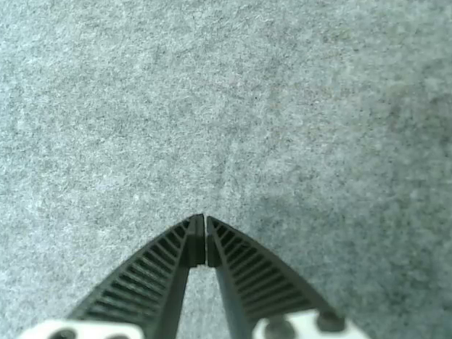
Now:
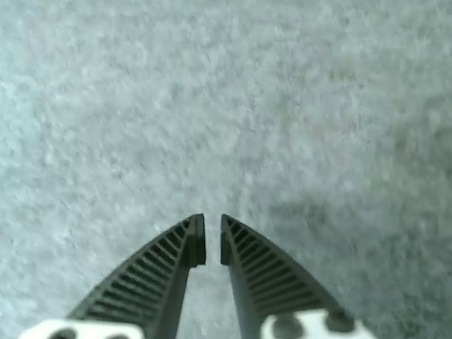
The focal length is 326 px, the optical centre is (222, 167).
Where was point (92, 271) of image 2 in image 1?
[67, 243]
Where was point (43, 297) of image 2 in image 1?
[16, 271]
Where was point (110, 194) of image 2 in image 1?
[87, 163]
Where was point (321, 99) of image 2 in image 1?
[313, 63]
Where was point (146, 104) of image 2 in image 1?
[126, 67]
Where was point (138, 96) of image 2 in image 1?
[118, 59]
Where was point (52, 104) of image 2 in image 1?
[24, 68]
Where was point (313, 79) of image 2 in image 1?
[305, 42]
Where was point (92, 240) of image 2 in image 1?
[67, 212]
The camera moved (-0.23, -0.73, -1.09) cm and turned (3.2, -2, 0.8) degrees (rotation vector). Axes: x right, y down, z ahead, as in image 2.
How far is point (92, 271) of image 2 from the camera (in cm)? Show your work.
In image 1: (67, 243)
Lens distortion: small
With the camera's turn undone = (67, 243) rotated by (-3.2, 2, -0.8) degrees = (80, 263)
Parallax in x = 80 - 92 = -12 px
Pixels from centre = 80 - 222 = -142 px
Depth = (focal length × move right - pixels from centre × move ahead) / parallax = (326 × (-0.23) - (-142) × (-1.09)) / (-12) = (-74.98 - 154.78) / (-12) = -229.76 / (-12) = 19.1 cm
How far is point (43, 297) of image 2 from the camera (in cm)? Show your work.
In image 1: (16, 271)
Lens distortion: small
With the camera's turn undone = (16, 271) rotated by (-3.2, 2, -0.8) degrees = (29, 292)
Parallax in x = 29 - 43 = -14 px
Pixels from centre = 29 - 222 = -193 px
Depth = (focal length × move right - pixels from centre × move ahead) / parallax = (326 × (-0.23) - (-193) × (-1.09)) / (-14) = (-74.98 - 210.37) / (-14) = -285.35 / (-14) = 20.4 cm
